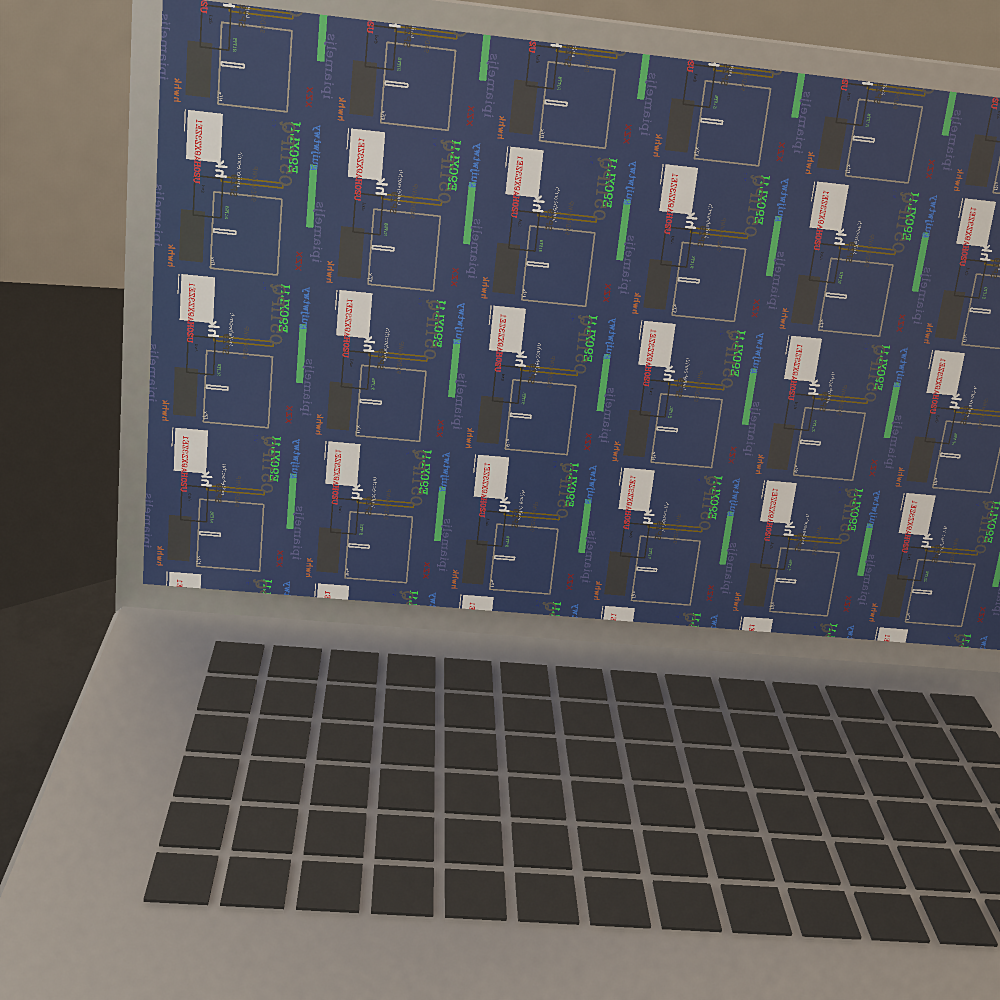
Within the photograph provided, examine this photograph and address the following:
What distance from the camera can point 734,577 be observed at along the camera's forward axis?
1.395 ft

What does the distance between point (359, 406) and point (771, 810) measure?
7.16 inches

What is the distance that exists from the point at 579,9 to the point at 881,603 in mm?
2774

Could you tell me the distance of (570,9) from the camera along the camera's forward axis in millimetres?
2918

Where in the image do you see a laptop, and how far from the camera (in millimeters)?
(538, 523), 415 millimeters

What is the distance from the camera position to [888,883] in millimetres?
340

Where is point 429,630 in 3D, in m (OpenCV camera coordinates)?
(-0.025, 0.046, 0.422)

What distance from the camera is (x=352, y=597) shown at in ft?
1.369

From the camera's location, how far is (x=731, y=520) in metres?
0.420

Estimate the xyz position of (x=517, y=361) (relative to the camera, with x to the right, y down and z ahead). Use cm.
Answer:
(0.6, -4.6, 40.0)

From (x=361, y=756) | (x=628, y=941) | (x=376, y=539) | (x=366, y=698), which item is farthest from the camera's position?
(x=376, y=539)

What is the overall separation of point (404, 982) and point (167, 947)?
0.190ft

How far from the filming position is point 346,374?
0.397m

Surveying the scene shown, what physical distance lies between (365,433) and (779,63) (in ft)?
0.582

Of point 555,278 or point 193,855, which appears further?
point 555,278

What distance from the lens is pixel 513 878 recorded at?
32.6 centimetres

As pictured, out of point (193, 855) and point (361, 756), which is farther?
point (361, 756)

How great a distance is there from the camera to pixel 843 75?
1.259 ft
